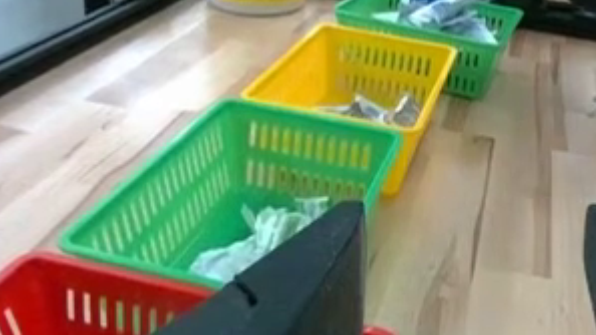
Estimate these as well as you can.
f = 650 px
> Estimate depth: the spot at pixel column 446, row 181.
A) 836 millimeters
B) 460 millimeters
B) 460 millimeters
> Could you estimate how far the spot at pixel column 340, row 231 is from the camera?
A) 94 millimeters
B) 162 millimeters
C) 278 millimeters
A) 94 millimeters
> Estimate depth: the spot at pixel column 279, row 307.
A) 72 millimeters
B) 270 millimeters
C) 37 millimeters
D) 139 millimeters
A) 72 millimeters
> Next, the distance between the spot at pixel column 320, row 167 and the spot at pixel column 532, row 173.
A) 89 millimeters
B) 173 millimeters
B) 173 millimeters
> Need depth of the spot at pixel column 496, row 177 from the camera.
A) 152 millimeters
B) 266 millimeters
C) 814 millimeters
D) 465 millimeters
D) 465 millimeters
